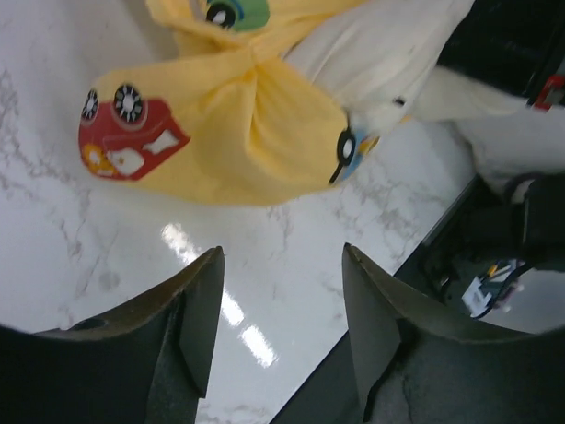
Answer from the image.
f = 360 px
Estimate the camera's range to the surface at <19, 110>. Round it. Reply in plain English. From where the picture was taken, the surface at <19, 110> is about 24 centimeters away.
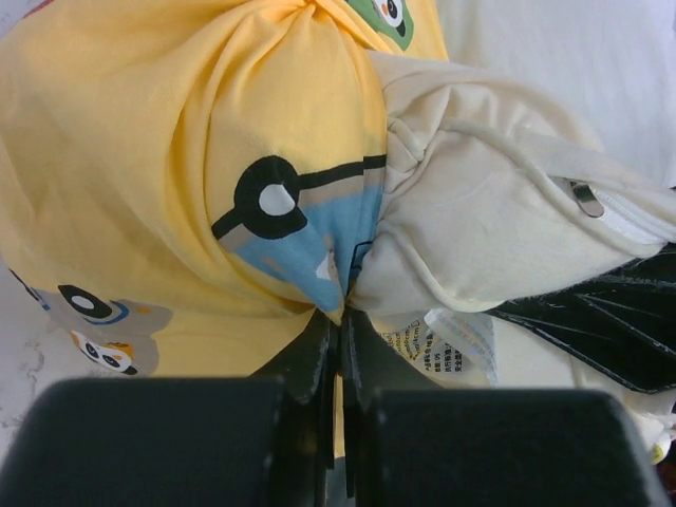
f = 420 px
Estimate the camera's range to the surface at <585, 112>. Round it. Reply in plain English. From where the picture was taken, the surface at <585, 112> is about 43 centimeters away.
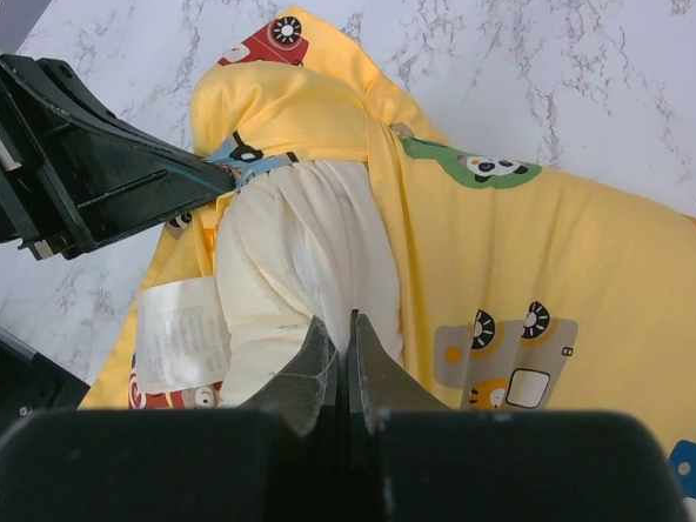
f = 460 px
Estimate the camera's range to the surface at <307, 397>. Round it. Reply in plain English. From where the picture was taken, the surface at <307, 397> is about 8 centimeters away.
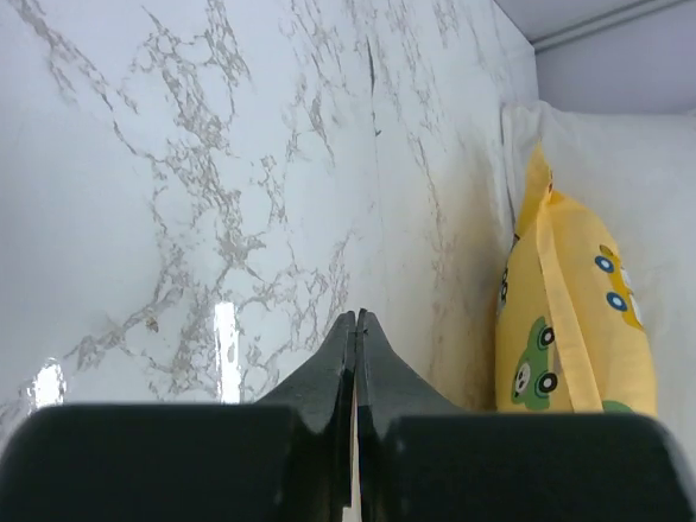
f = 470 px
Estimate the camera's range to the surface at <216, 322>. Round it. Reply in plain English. From where the picture was taken, the surface at <216, 322> is about 25 centimeters away.
